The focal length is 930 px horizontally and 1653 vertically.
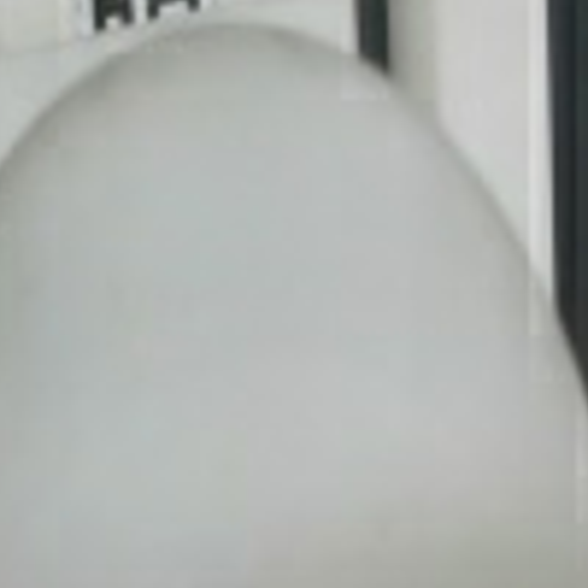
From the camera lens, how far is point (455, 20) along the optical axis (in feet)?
0.567

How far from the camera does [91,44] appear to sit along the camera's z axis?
0.179 metres

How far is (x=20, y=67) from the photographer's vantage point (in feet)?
0.575

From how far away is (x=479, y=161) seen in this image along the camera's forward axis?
0.580 ft

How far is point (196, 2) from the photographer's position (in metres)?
0.183

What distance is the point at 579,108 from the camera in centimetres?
21.3
